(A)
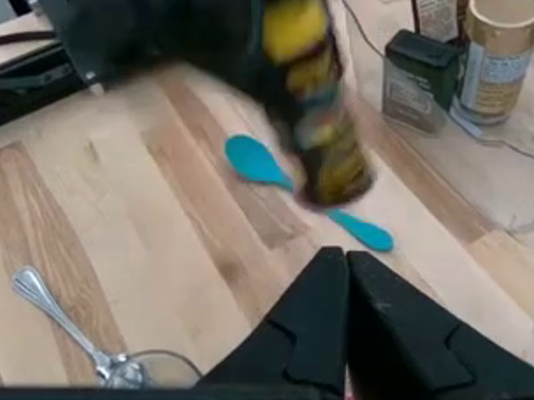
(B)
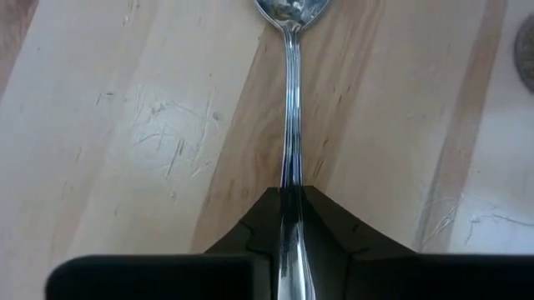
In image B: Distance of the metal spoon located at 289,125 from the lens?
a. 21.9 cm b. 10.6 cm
b

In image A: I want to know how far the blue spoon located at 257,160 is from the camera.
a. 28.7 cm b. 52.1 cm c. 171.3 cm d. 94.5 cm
b

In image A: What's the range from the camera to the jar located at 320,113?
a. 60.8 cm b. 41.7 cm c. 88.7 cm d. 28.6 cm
d

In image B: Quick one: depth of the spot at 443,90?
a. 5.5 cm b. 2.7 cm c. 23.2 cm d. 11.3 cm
d

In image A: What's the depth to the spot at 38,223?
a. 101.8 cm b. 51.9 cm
b

